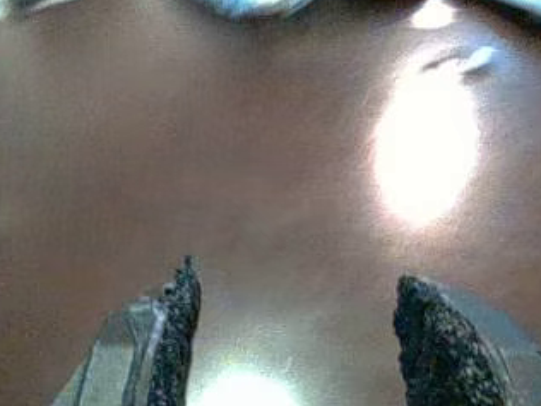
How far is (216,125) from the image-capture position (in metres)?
0.332

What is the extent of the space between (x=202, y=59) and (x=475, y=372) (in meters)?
0.337

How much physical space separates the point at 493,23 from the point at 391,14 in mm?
63

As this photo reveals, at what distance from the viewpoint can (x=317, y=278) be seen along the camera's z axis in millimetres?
238

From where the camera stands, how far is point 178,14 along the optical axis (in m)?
0.464

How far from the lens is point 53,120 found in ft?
1.113

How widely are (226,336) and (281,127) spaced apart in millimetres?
139

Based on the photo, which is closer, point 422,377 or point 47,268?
point 422,377

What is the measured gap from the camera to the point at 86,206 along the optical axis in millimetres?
274

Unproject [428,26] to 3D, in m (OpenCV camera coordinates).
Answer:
(0.096, -0.108, 0.435)

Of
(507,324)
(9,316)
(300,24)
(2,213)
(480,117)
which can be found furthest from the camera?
(300,24)

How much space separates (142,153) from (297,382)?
0.149 meters

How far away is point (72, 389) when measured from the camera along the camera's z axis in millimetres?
82

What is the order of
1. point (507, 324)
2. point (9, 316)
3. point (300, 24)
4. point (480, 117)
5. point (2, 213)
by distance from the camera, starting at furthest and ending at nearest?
point (300, 24) → point (480, 117) → point (2, 213) → point (9, 316) → point (507, 324)

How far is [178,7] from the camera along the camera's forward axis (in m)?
0.473

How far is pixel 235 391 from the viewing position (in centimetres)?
19.6

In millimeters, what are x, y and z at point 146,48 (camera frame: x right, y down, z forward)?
(-75, -92, 416)

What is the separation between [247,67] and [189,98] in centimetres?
4.9

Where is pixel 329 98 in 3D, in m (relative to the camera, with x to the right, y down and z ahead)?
(0.029, -0.053, 0.356)

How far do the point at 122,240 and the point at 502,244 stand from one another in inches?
5.40

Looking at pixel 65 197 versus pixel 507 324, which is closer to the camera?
pixel 507 324

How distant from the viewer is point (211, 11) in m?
0.466
